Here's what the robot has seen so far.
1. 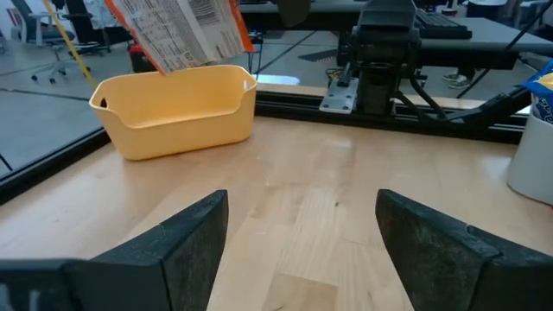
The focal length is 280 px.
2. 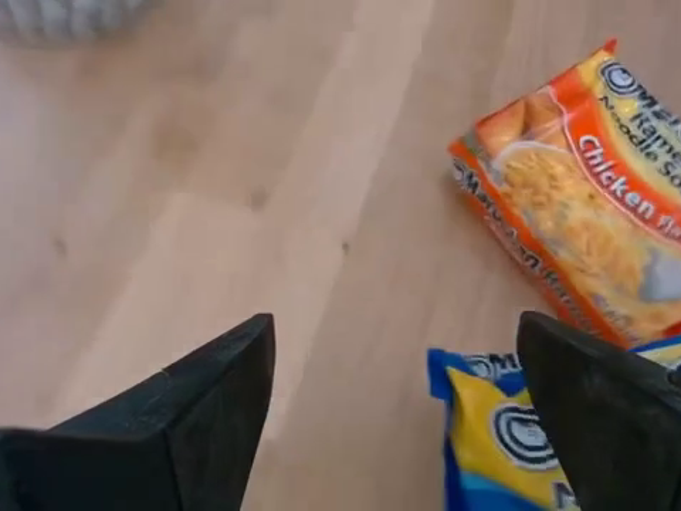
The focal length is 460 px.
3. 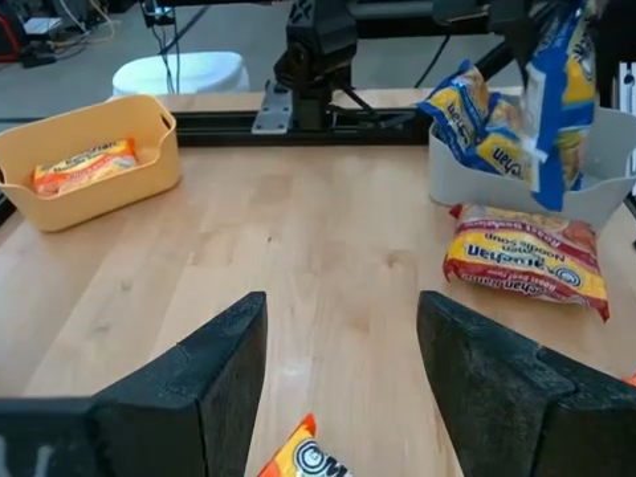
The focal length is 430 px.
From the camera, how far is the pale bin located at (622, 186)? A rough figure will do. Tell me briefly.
I'd estimate 39 cm.
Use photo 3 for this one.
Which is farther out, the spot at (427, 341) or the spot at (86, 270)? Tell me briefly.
The spot at (86, 270), I'd say.
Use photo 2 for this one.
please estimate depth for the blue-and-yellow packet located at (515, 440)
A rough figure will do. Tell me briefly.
Maybe 13 cm.
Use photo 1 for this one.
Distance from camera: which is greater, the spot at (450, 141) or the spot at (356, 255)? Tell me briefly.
Farther: the spot at (450, 141)
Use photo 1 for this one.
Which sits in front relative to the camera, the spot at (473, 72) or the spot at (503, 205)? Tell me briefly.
The spot at (503, 205) is nearer the lens.
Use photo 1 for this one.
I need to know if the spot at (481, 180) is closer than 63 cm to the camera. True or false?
True
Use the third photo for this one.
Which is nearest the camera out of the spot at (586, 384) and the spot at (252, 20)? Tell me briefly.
That's the spot at (586, 384).
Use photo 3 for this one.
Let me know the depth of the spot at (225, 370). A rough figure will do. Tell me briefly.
Estimated at 7 cm.
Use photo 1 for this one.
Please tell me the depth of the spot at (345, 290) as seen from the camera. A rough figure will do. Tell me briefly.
It's about 20 cm away.
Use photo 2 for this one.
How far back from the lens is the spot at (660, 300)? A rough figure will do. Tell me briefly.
That's 18 cm.
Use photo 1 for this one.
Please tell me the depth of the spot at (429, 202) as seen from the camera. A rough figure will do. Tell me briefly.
I'd say 28 cm.
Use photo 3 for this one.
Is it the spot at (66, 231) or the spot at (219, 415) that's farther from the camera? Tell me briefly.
That's the spot at (66, 231).
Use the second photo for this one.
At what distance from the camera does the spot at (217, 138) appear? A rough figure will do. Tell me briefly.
25 cm or so.
